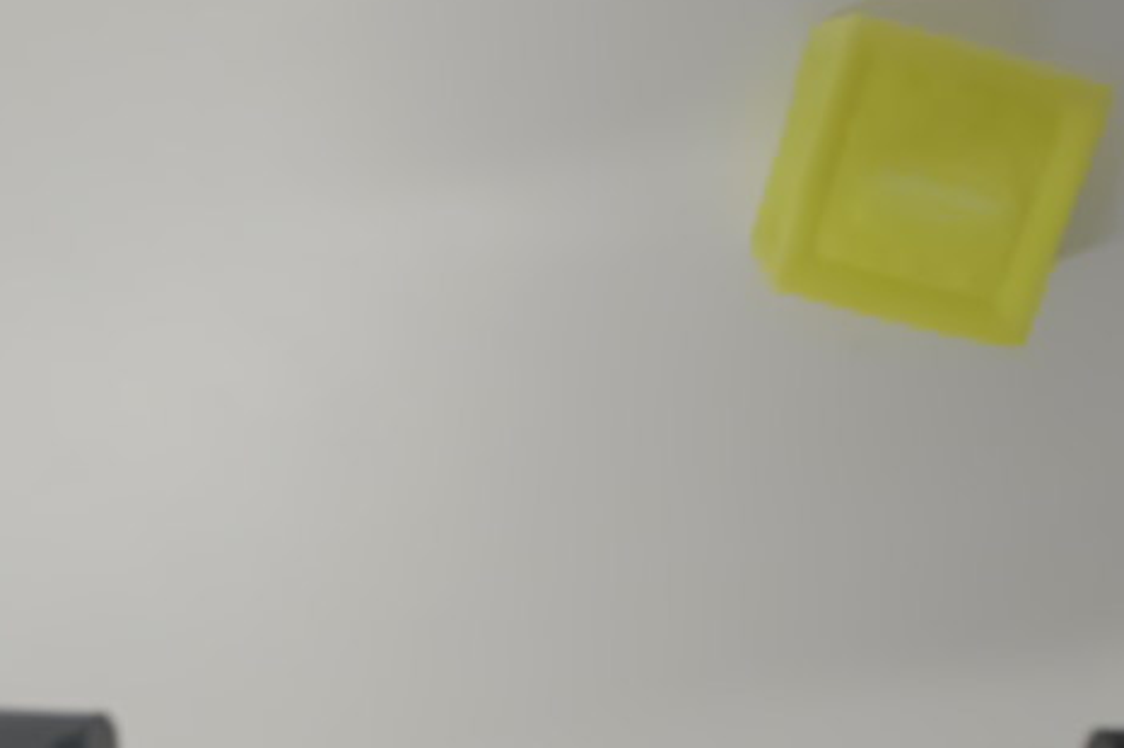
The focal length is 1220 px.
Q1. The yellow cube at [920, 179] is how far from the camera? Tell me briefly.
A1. About 24.3 centimetres from the camera.

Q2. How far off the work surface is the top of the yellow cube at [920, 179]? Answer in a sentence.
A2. It reaches 5.6 centimetres.

